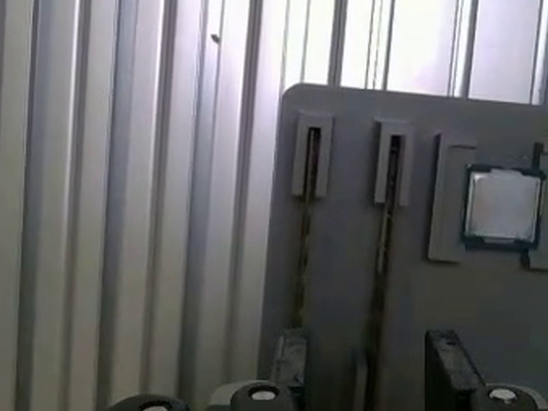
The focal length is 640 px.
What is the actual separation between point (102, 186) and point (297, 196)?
3.71 inches

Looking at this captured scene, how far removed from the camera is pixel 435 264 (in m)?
0.298

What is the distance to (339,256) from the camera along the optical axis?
30.0 cm

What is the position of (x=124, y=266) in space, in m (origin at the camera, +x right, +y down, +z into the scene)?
(-0.072, 0.029, 0.318)

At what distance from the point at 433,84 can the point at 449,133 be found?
2.6cm

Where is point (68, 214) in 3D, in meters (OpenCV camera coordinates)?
(-0.098, 0.004, 0.317)

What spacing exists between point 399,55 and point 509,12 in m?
0.056

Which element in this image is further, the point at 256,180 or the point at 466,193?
the point at 256,180

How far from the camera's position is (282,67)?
29.9cm

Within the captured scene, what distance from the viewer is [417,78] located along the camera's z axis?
0.969 ft

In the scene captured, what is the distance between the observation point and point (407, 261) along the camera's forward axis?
29.9 cm

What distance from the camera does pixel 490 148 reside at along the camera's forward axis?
28.7 cm

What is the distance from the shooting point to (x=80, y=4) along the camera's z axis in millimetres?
302

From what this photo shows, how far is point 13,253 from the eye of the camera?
0.321m

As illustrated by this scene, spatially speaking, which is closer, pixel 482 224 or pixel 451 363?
pixel 451 363

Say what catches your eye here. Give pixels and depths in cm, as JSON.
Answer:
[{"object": "ram", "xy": [381, 266], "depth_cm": 29.7}]

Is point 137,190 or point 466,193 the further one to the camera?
point 137,190

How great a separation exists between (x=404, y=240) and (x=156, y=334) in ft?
0.425
